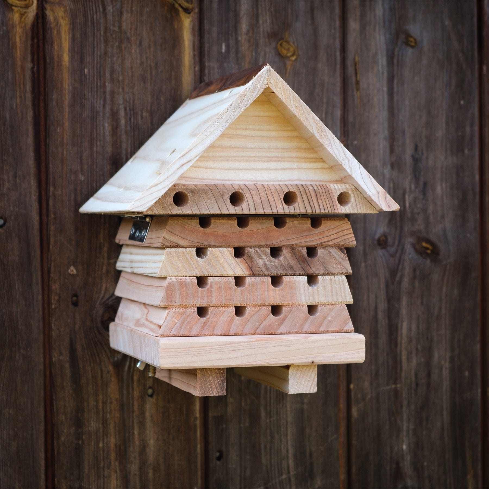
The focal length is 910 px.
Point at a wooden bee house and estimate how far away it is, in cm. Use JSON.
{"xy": [239, 240], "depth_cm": 69.1}
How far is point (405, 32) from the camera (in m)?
0.869
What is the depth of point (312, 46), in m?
0.841
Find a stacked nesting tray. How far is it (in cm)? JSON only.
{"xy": [237, 295], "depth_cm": 68.3}
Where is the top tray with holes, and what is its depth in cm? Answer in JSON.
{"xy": [240, 232], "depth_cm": 69.3}
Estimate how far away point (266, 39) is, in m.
0.827
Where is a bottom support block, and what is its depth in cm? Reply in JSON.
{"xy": [237, 348], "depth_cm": 66.8}
